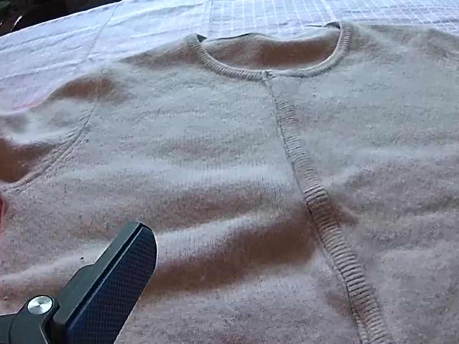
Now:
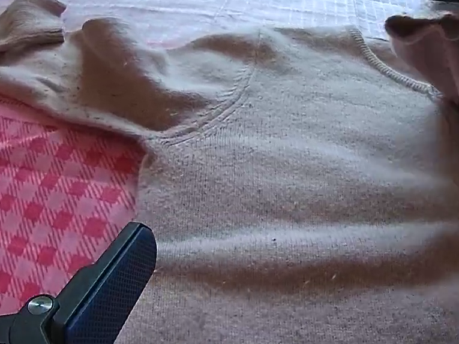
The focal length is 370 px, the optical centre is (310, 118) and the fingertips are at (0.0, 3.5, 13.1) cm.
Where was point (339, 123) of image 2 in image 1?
[160, 136]
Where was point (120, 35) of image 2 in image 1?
out of view
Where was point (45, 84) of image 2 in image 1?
out of view
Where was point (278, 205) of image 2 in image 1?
[93, 227]
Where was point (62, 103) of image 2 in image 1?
out of view
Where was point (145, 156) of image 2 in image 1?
[3, 206]
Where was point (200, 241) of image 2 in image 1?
[35, 268]
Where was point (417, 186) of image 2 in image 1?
[218, 183]
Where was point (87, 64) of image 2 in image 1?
out of view
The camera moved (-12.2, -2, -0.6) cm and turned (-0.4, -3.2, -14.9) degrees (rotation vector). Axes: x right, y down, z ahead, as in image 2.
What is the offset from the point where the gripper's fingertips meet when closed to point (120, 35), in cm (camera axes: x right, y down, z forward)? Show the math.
Same point in image 1: out of view, so can't triangulate
Depth: about 26.0 cm
Right of the camera: about -15.0 cm
Down from the camera: about -6.6 cm
Offset = (right, down, depth) - fingertips = (-15.0, -6.6, 26.0) - (0.0, 3.5, 13.1) = (-15.0, -10.1, 12.9) cm
Between the fingers? no
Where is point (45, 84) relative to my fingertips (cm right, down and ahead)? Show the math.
Same point in image 1: out of view, so can't triangulate
Depth: about 25.7 cm
Right of the camera: about -22.8 cm
Down from the camera: about -3.0 cm
Offset = (right, down, depth) - fingertips = (-22.8, -3.0, 25.7) - (0.0, 3.5, 13.1) = (-22.8, -6.5, 12.6) cm
Between the fingers? no
